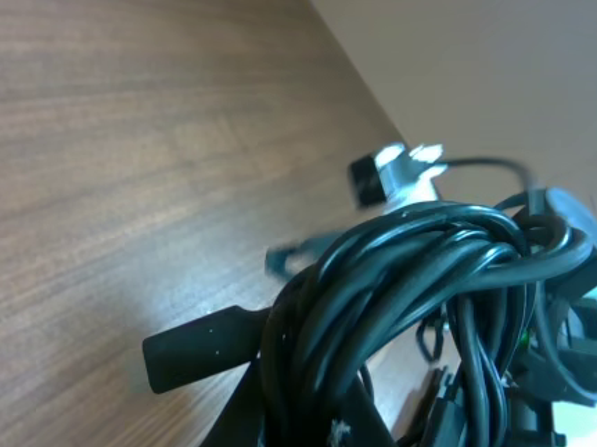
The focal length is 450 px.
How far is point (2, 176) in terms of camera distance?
0.348 m

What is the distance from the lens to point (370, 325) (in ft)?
0.265

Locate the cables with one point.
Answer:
(413, 291)

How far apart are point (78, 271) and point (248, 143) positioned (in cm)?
28.6

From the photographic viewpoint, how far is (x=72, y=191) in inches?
15.05

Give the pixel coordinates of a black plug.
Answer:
(207,348)

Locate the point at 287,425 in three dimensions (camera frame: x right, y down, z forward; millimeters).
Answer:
(-2, 34, 76)

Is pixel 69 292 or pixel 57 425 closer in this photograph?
pixel 57 425

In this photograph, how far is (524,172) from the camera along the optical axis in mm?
850

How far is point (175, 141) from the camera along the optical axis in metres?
0.491

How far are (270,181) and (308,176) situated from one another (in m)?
0.080

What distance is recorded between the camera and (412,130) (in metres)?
0.930

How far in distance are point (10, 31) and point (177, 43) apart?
0.202m

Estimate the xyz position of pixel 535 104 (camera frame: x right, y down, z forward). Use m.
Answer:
(0.430, -0.216, 0.805)

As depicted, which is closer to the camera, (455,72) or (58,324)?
(58,324)

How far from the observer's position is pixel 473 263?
0.092m

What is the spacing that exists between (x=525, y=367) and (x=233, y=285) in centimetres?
26.8

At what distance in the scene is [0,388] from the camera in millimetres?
286

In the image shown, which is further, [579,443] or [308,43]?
[308,43]
